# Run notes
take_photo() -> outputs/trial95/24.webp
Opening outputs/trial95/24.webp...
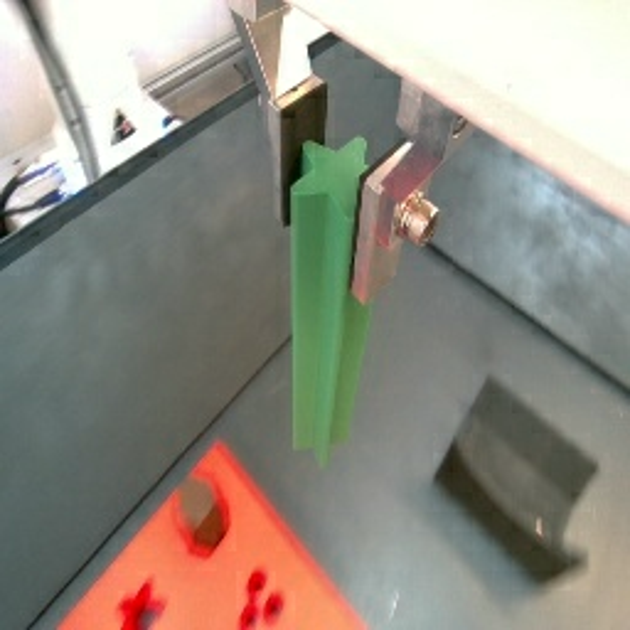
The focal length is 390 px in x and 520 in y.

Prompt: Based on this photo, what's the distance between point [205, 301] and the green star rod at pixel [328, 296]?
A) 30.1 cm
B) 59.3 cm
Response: A

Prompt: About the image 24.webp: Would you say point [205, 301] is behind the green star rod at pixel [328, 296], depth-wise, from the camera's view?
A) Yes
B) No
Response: A

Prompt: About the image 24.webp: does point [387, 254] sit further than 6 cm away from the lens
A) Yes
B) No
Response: A

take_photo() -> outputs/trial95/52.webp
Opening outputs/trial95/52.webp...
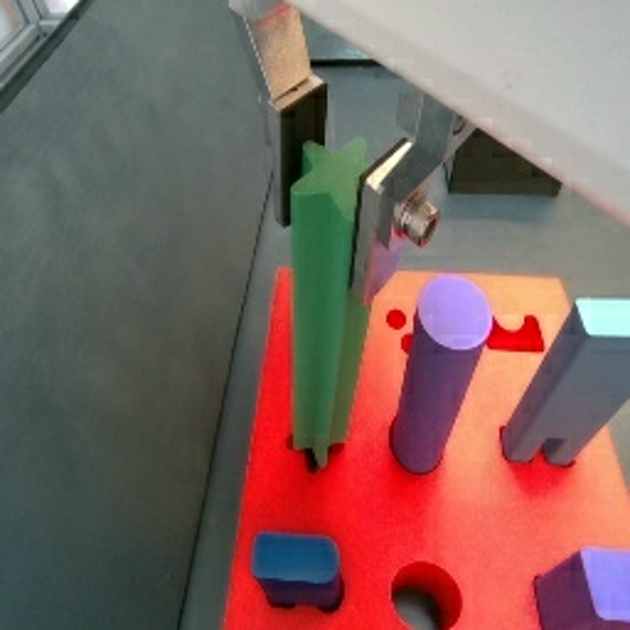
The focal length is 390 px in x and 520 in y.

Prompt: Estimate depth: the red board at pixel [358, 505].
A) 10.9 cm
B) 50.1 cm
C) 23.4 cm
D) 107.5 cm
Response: C

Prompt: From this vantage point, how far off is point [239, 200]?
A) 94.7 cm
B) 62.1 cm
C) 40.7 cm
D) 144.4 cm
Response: C

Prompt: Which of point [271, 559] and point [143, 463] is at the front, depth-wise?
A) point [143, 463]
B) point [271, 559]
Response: B

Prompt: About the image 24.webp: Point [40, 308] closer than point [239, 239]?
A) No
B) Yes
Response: B

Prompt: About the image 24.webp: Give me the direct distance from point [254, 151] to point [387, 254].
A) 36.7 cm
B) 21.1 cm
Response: A

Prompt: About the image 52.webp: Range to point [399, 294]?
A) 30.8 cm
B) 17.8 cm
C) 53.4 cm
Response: A

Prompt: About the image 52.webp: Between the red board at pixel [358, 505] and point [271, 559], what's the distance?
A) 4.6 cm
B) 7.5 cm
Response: B

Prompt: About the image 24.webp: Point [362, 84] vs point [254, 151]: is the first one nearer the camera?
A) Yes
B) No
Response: B

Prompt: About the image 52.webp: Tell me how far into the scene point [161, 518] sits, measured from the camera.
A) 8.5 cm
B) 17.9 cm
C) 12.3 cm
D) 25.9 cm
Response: D

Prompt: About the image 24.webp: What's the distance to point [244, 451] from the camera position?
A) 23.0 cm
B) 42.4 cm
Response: B

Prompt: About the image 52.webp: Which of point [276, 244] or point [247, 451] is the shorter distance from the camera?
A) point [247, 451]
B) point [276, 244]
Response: A

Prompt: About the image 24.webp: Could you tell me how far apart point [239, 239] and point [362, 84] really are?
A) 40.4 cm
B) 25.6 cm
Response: B

